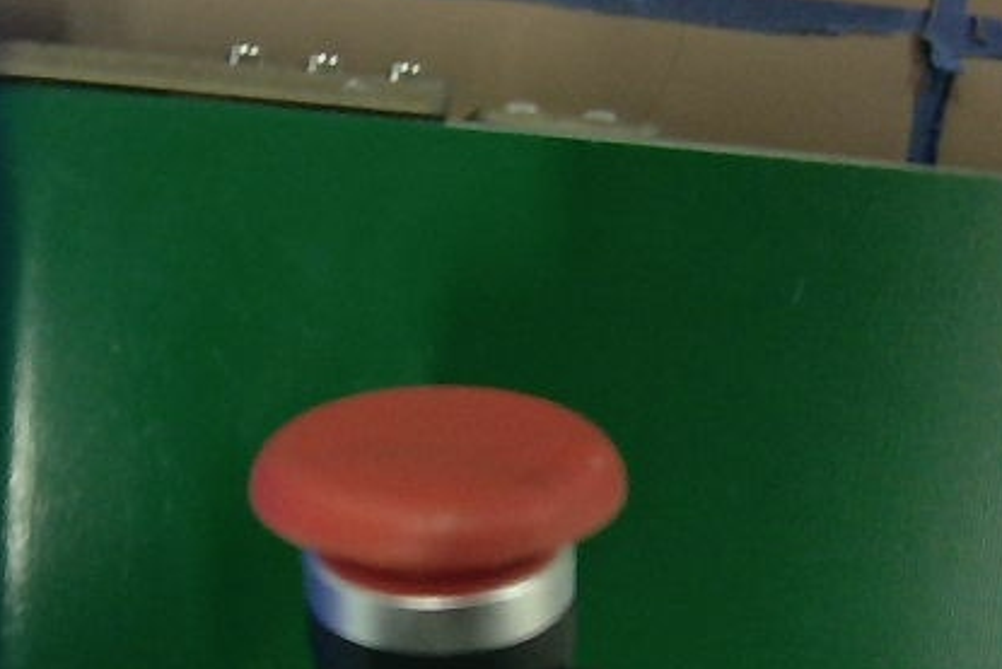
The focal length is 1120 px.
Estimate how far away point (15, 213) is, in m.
0.175
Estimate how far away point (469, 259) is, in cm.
18.3
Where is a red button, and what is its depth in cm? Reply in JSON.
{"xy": [414, 486], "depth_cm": 13.3}
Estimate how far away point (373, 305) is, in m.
0.182
